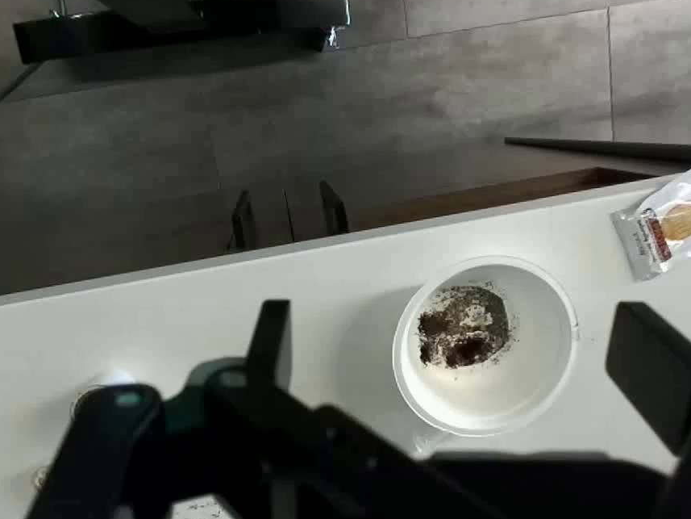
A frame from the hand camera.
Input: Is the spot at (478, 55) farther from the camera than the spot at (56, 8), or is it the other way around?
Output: The spot at (478, 55).
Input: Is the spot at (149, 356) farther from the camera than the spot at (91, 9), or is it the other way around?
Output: The spot at (91, 9).
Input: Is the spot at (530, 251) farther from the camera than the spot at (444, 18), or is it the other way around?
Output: The spot at (444, 18).
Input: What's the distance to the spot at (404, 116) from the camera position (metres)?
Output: ~1.42 meters.
